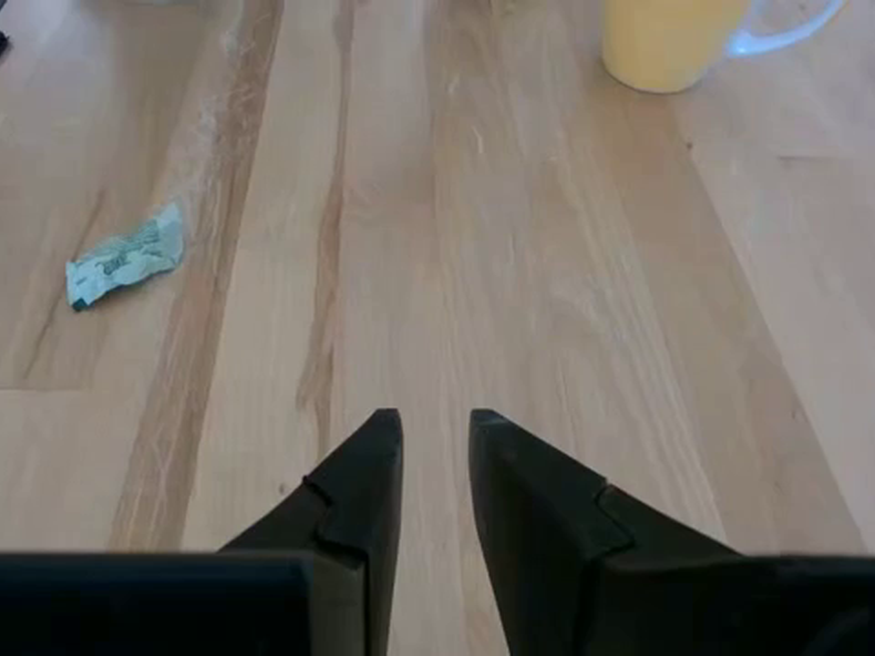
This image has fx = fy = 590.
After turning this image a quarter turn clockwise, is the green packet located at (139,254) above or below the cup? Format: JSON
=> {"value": "above"}
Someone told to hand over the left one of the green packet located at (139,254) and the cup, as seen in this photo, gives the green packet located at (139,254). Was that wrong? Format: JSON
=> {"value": "no"}
